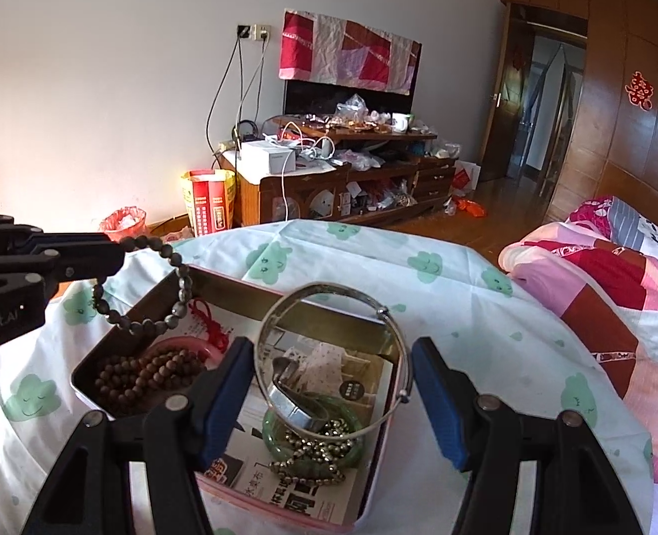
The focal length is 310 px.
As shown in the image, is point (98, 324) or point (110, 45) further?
point (110, 45)

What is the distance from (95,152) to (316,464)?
1486mm

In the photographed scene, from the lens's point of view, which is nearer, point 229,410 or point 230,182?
point 229,410

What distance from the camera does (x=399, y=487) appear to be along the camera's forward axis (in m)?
0.16

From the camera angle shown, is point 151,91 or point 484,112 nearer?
point 151,91

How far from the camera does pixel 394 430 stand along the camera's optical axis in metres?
0.19

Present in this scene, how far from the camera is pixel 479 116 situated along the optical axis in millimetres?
2410

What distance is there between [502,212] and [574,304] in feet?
7.58

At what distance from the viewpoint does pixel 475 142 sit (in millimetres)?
2571

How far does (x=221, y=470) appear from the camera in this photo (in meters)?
0.15

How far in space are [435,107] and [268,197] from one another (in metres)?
1.64

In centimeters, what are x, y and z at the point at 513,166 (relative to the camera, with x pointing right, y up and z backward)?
(248.5, 135.5, -342.6)

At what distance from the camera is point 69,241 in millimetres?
109

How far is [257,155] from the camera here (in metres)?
1.09

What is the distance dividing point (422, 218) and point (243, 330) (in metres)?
1.84

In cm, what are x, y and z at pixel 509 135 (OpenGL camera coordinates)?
(211.9, 154.0, -288.9)

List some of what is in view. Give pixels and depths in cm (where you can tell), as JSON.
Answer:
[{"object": "shallow metal tin", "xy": [90, 368], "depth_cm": 15.3}, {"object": "cluttered TV cabinet", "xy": [339, 183], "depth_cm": 138.7}, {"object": "green jade bangle", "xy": [315, 438]}, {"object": "patchwork quilt", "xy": [638, 313]}, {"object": "thin silver bangle", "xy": [334, 363]}, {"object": "red box", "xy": [207, 203], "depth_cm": 125.0}]

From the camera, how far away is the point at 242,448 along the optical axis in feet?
0.55
